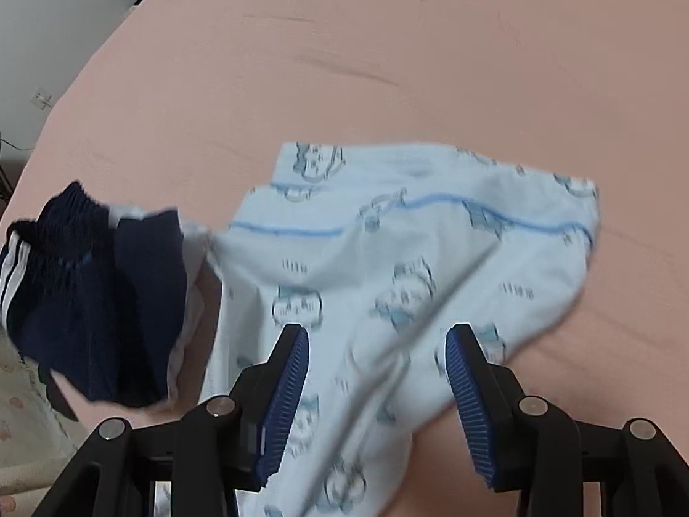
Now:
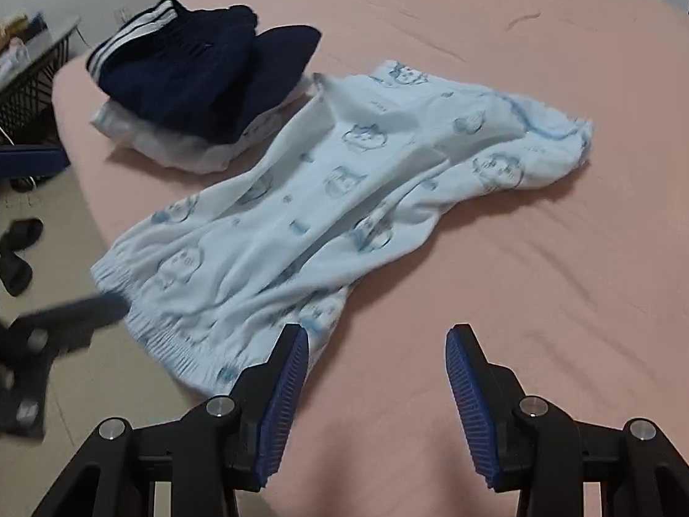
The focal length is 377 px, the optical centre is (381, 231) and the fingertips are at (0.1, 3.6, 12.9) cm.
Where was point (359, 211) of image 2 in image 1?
[326, 471]
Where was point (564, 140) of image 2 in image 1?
[558, 241]
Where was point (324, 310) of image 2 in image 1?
out of view
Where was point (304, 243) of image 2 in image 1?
out of view
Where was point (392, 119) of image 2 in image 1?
[318, 279]
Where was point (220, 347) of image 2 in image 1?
out of view
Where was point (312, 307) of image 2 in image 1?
out of view
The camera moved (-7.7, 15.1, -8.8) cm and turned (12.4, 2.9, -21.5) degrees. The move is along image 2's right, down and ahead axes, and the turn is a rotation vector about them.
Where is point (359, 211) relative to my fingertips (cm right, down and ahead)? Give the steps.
In image 1: (326, 471)
Lens distortion: too large to triangulate
Estimated depth ≈ 22.4 cm
Right of the camera = (x − centre x) × depth ÷ focal length = (359 − 381) × 22.4 ÷ 377 = -1.3 cm
Down from the camera = (y − centre y) × depth ÷ focal length = (211 − 231) × 22.4 ÷ 377 = -1.2 cm
Offset = (right, down, depth) − fingertips = (-1.3, -1.2, 22.4) − (0.1, 3.6, 12.9) = (-1.4, -4.8, 9.5) cm
Between the fingers? no
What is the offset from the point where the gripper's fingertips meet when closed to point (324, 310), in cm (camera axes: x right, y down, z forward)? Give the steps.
In image 1: out of view, so can't triangulate
Estimated depth ≈ 18.8 cm
Right of the camera = (x − centre x) × depth ÷ focal length = (324 − 381) × 18.8 ÷ 377 = -2.8 cm
Down from the camera = (y − centre y) × depth ÷ focal length = (310 − 231) × 18.8 ÷ 377 = 3.9 cm
Offset = (right, down, depth) − fingertips = (-2.8, 3.9, 18.8) − (0.1, 3.6, 12.9) = (-2.9, 0.3, 5.9) cm
Between the fingers? no
